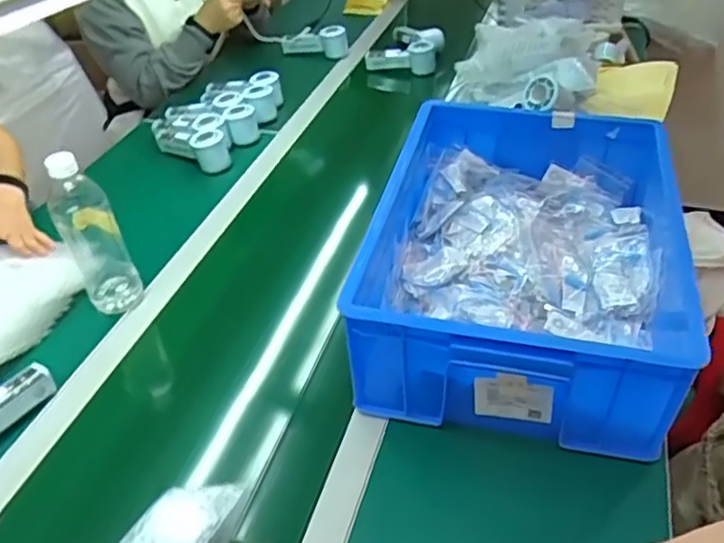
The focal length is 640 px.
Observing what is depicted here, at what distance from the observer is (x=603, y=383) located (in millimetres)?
594

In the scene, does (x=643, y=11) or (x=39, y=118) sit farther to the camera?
(x=39, y=118)

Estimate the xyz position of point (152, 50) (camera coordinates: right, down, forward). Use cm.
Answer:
(-43.6, -46.2, 136.5)

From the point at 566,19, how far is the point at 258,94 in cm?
60.7

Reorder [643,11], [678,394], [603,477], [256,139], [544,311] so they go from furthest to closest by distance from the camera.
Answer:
[643,11] > [256,139] > [544,311] > [603,477] > [678,394]

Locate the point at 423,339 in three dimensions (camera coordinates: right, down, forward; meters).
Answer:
(0.059, 0.066, 0.611)

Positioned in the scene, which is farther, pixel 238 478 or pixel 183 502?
pixel 238 478

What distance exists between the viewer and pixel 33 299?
848 mm

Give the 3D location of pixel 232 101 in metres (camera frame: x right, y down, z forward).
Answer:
(-0.242, -0.318, 1.213)

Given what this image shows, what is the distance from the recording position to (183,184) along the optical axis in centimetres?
140.2

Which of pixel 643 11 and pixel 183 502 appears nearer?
pixel 183 502

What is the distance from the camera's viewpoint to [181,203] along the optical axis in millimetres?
1446

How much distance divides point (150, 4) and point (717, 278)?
1.21 metres

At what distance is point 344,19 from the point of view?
1.70 metres

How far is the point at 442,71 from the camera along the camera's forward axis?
138.8 cm

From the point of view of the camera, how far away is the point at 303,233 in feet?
6.17

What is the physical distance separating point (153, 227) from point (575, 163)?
1.01 m

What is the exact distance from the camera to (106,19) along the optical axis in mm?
1302

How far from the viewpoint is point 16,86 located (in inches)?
65.93

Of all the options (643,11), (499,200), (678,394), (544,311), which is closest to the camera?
(678,394)

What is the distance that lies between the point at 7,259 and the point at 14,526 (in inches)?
18.01

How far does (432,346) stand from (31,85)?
1501 millimetres

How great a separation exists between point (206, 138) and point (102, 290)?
36.9 centimetres
